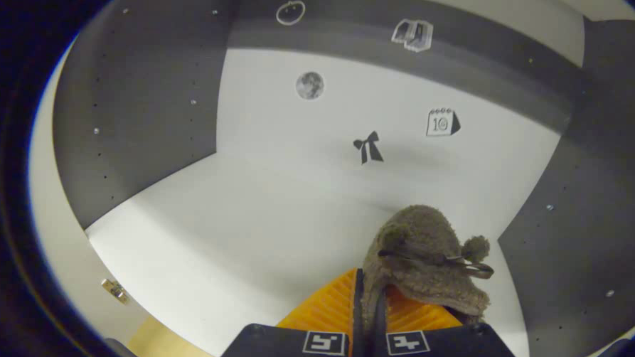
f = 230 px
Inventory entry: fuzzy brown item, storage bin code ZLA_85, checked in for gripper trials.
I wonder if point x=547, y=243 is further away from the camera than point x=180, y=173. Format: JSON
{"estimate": false}
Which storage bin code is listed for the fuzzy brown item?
The listed storage bin code is ZLA_85.
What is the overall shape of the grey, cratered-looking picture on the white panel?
Round, like a full moon
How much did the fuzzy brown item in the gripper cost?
The photo gives no way to tell what it cost.
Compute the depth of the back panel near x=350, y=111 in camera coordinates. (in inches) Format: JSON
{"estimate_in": 10.2}
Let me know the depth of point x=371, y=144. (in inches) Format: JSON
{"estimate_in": 10.6}
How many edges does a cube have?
Twelve edges
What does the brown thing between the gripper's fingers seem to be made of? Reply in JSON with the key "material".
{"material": "fuzzy fabric"}
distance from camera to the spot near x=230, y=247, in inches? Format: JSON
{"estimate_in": 8.5}
